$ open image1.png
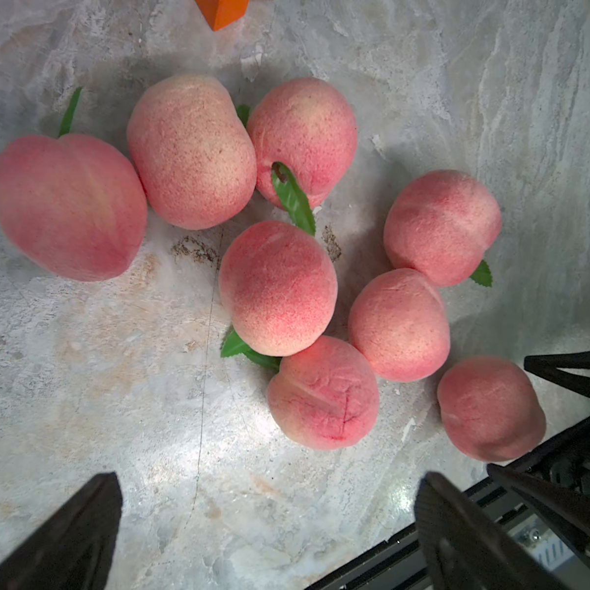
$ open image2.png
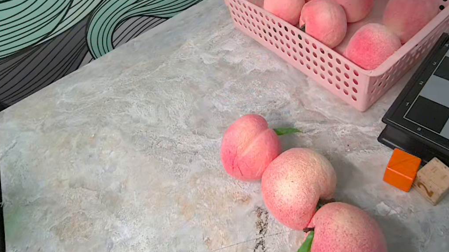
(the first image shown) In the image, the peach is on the left.
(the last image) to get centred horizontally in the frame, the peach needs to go left.
